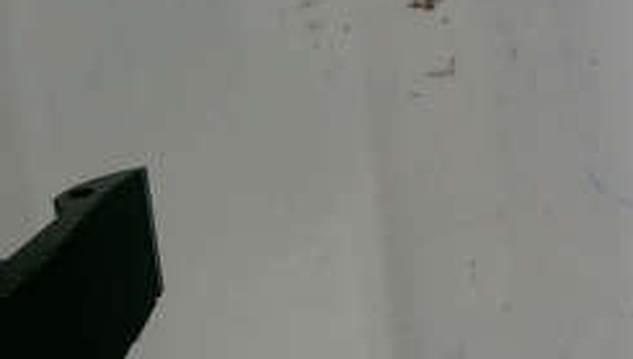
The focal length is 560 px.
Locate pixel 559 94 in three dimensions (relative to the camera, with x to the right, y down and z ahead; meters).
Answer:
(0.116, -0.041, 0.258)

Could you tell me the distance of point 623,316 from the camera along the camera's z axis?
26.3cm

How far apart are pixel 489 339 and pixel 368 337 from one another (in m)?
0.058

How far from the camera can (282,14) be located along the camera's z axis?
0.263 meters

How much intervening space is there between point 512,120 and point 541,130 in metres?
0.015

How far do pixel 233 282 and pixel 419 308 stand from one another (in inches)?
3.50

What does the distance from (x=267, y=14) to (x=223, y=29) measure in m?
0.022

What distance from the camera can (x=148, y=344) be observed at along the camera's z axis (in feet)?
0.903

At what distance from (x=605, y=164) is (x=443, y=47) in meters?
0.097

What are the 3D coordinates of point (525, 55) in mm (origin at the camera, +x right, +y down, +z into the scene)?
(100, -59, 258)

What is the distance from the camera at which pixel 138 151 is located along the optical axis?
27.1 centimetres

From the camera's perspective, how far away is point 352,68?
26.2 cm

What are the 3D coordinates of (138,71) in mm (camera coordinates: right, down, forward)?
(-83, -51, 268)

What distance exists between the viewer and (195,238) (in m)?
0.272

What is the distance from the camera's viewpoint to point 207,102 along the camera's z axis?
26.7 centimetres

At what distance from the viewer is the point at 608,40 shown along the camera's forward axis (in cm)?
25.6

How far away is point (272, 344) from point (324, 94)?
121mm

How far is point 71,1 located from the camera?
0.268 m
